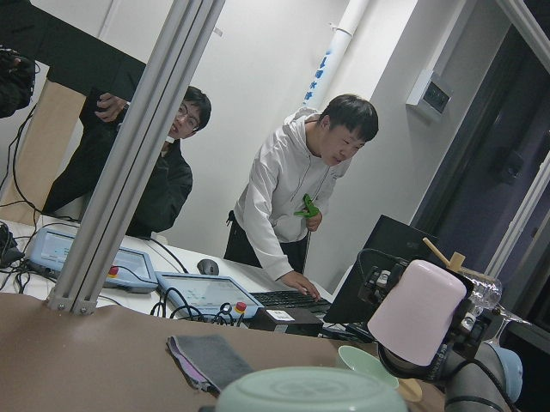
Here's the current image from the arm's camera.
As for the spot at pixel (440, 324) and the spot at pixel (55, 25), the farther away is the spot at pixel (55, 25).
The spot at pixel (232, 273) has a depth from the camera of 147.9 centimeters.
The 3D distance between the spot at pixel (41, 354) and the spot at pixel (440, 324) comes to 49.4 centimeters.
